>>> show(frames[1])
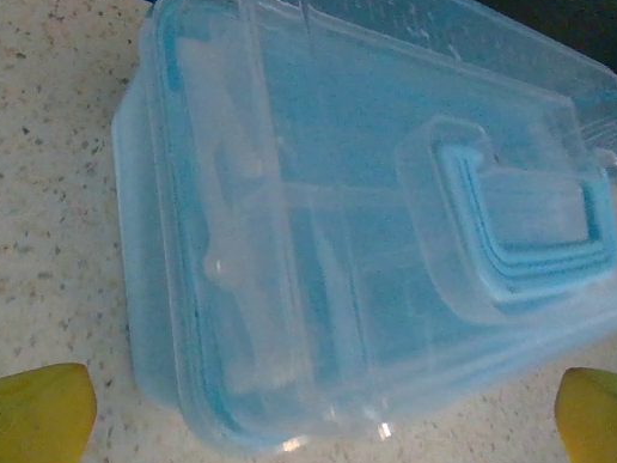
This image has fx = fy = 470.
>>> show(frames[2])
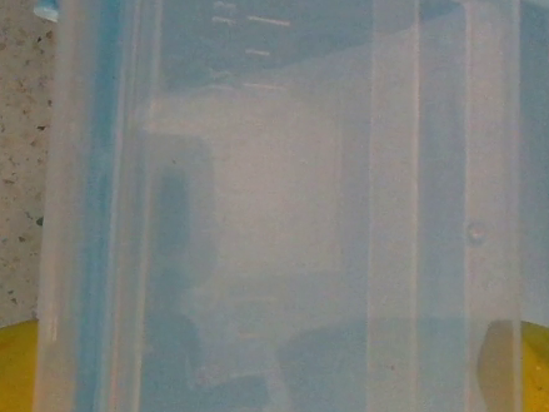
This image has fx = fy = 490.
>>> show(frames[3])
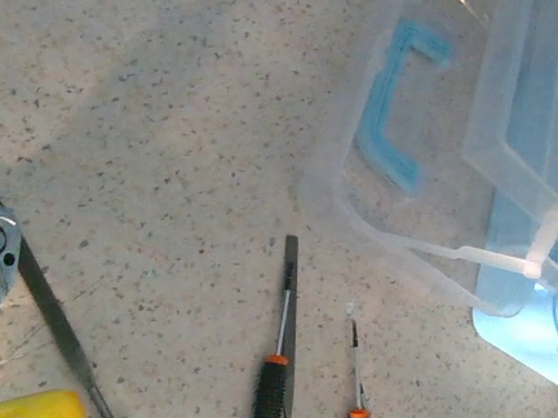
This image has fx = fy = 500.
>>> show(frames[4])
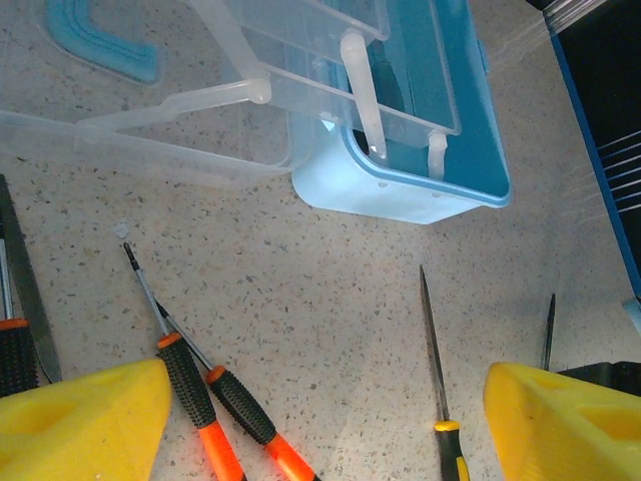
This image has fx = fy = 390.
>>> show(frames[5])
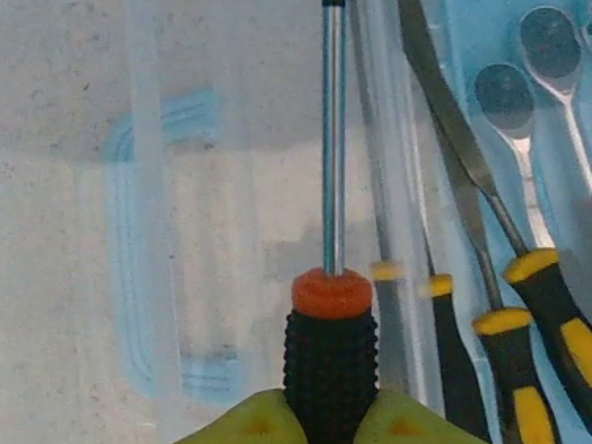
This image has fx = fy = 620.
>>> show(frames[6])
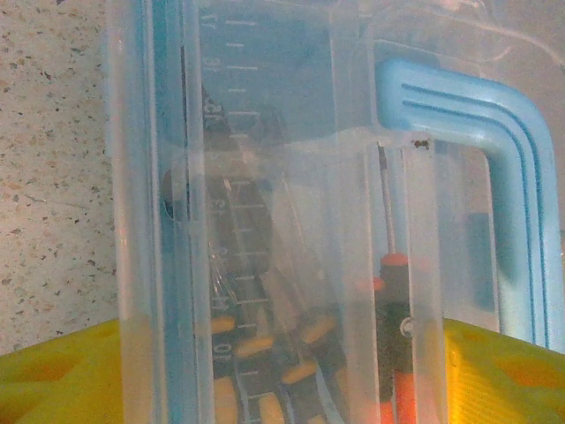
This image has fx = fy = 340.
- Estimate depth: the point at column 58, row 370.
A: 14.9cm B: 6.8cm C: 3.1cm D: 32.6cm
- B
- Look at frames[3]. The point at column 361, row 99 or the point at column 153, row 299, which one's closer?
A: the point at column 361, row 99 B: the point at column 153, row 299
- B
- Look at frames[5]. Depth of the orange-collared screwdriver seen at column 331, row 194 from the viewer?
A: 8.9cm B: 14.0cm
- A
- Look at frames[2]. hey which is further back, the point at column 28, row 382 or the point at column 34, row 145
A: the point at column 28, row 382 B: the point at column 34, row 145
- B
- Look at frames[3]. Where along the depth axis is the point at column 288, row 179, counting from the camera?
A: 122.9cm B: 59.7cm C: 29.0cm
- C
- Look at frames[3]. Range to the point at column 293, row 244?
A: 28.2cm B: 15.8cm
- A
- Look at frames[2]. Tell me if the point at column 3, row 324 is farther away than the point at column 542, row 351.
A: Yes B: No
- A
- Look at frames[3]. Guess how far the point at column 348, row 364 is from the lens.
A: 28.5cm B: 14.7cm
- A
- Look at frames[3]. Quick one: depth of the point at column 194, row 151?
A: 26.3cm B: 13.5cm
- A
